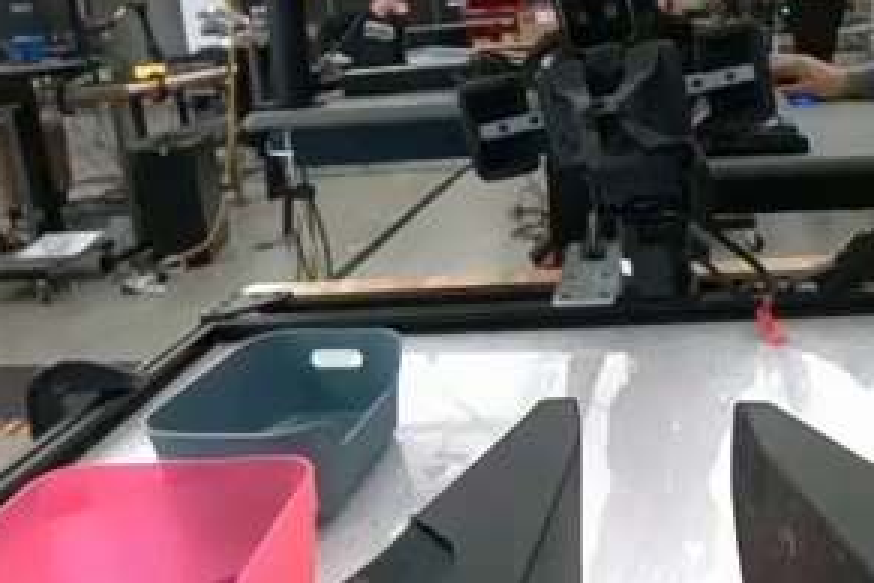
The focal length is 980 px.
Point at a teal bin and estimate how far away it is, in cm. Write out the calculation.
Position in the image: (298, 398)
Opposite edges: (211, 369), (391, 438)
Size in pixels = sqrt((391 - 211)^2 + (438 - 369)^2) = 193 px
Real size: about 11.8 cm
Distance = focal length * real size / size in pixels = 980 * 11.8 / 193 = 59.9 cm
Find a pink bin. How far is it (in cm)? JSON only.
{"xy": [118, 533], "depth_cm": 43.2}
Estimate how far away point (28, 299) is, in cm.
412.1
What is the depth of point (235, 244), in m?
4.587
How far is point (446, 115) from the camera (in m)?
1.094
